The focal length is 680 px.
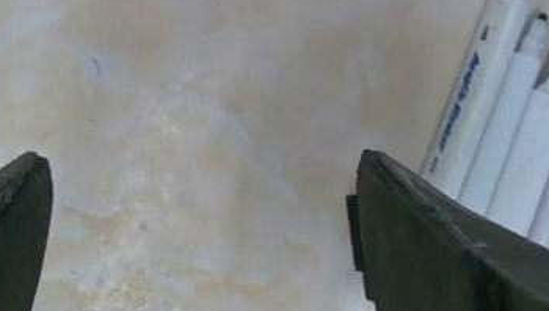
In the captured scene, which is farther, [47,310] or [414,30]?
[47,310]

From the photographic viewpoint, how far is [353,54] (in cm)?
23.0

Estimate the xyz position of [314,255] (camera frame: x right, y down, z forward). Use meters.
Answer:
(0.013, 0.033, 0.239)

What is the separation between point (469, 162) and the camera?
223 mm

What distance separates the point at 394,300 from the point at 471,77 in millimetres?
113

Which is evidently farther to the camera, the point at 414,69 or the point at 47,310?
the point at 47,310

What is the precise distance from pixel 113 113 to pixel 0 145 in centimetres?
4.5

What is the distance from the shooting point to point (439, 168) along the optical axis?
224 mm

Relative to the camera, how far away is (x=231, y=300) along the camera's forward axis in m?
0.24

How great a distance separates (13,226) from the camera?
119 mm

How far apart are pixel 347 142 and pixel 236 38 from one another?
52 millimetres

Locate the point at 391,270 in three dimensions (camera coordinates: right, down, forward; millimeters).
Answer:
(21, 21, 130)

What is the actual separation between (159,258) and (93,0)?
0.10 metres

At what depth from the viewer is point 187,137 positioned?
0.783 ft

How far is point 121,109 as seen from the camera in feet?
0.79

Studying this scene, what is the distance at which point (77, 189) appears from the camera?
245mm

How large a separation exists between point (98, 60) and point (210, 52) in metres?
0.04

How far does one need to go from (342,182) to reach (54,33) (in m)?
0.12

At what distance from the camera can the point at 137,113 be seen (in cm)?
24.0

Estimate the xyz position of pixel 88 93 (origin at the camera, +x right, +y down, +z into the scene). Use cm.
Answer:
(-6.7, -2.2, 24.1)
